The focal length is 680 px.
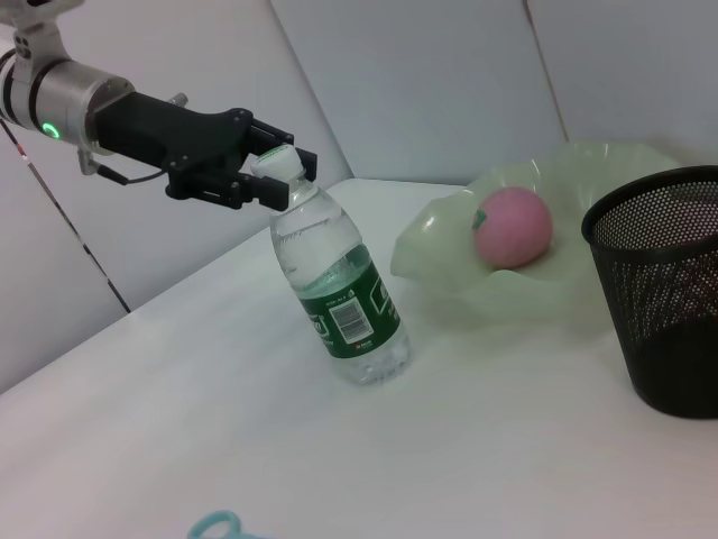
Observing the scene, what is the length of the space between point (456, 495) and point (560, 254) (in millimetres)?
238

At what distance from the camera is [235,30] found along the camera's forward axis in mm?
881

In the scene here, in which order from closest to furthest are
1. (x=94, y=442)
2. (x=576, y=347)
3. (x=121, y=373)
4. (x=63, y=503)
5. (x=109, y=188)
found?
(x=576, y=347) < (x=63, y=503) < (x=94, y=442) < (x=121, y=373) < (x=109, y=188)

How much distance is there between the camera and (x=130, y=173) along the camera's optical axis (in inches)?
33.93

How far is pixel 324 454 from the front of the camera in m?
0.448

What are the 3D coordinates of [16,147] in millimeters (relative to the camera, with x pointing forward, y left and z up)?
(799, 408, 144)

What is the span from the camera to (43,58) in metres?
0.468

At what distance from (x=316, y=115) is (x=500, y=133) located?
0.351 meters

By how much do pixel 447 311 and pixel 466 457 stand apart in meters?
0.169

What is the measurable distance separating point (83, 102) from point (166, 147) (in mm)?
68

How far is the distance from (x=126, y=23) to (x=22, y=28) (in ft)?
1.316

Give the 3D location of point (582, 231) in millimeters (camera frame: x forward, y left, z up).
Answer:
(344, -109, 20)

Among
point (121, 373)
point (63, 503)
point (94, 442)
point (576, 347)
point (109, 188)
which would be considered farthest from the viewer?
point (109, 188)

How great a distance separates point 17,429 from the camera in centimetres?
69.1

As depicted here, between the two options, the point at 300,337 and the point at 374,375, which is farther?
the point at 300,337

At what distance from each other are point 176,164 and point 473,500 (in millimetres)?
273

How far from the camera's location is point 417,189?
2.719 feet

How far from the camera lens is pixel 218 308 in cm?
75.7

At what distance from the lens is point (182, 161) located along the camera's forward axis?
441 millimetres

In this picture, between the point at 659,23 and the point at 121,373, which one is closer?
the point at 659,23

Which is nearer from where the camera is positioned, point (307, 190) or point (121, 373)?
point (307, 190)

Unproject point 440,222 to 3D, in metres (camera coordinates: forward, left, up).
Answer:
(0.589, -0.064, 0.042)

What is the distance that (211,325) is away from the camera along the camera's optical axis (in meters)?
0.722
